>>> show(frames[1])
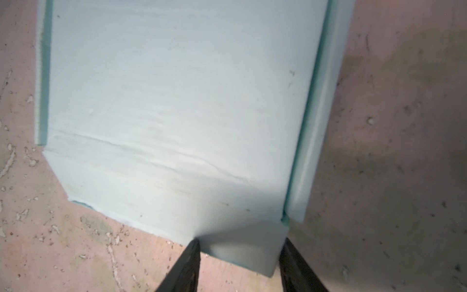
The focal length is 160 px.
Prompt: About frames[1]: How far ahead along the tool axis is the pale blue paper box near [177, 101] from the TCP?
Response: 14 millimetres more.

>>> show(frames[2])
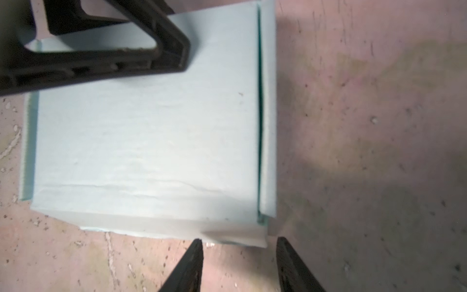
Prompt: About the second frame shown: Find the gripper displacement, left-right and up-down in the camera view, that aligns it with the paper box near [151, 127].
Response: Just 45 millimetres to the left and 59 millimetres up.

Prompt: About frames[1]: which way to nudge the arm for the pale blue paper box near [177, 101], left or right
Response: Left for the pale blue paper box near [177, 101].

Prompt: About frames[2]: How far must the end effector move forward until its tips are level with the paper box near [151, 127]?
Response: Estimated 24 millimetres.

